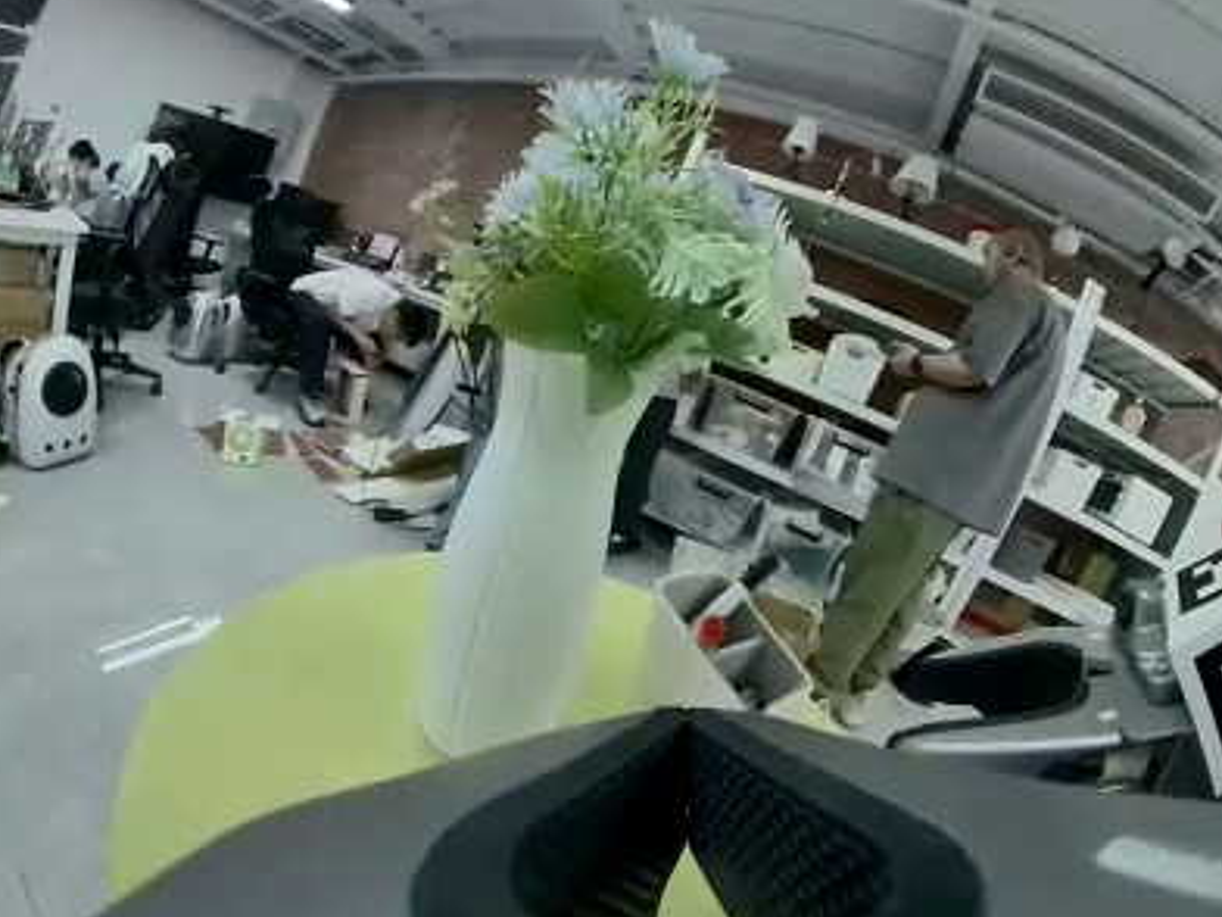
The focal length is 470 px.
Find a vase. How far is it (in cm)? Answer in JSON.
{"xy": [531, 528], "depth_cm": 20.9}
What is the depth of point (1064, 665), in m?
0.190
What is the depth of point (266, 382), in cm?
204.2
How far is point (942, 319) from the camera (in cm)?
222.3
